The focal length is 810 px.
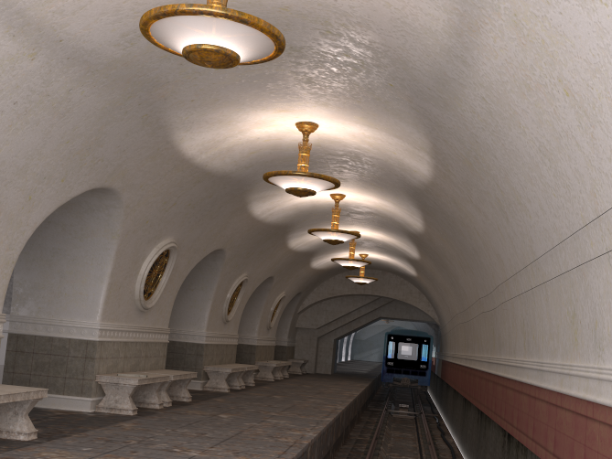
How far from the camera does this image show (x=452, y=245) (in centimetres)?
1386

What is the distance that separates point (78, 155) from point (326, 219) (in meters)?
9.91

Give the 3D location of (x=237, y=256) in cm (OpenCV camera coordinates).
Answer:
(-144, 57, 1718)

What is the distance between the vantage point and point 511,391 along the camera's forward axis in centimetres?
1007

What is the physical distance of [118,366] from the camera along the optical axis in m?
12.1

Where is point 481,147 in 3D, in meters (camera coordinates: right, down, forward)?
(1.66, -0.77, 7.64)

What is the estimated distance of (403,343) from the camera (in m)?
35.7

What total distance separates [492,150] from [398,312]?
80.7 feet

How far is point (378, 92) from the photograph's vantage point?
851 centimetres

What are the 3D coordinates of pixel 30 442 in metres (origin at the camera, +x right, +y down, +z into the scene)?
(-2.68, 2.08, 7.92)

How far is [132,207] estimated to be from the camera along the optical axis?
35.6 ft

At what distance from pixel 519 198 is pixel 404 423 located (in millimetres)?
19301

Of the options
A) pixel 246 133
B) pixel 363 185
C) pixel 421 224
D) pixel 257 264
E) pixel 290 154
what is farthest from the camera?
pixel 257 264

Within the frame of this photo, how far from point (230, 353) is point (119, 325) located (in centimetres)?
784

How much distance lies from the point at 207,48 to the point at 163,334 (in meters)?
9.34

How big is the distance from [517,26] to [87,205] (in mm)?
7140

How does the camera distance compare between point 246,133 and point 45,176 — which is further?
point 246,133

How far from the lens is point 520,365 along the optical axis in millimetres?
9238

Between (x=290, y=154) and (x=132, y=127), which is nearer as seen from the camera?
(x=132, y=127)

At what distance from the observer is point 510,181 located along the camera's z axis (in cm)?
746

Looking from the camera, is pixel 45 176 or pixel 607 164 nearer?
pixel 607 164

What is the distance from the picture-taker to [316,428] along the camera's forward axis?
11.4 meters

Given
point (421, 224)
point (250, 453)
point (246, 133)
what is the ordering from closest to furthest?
point (250, 453) < point (246, 133) < point (421, 224)
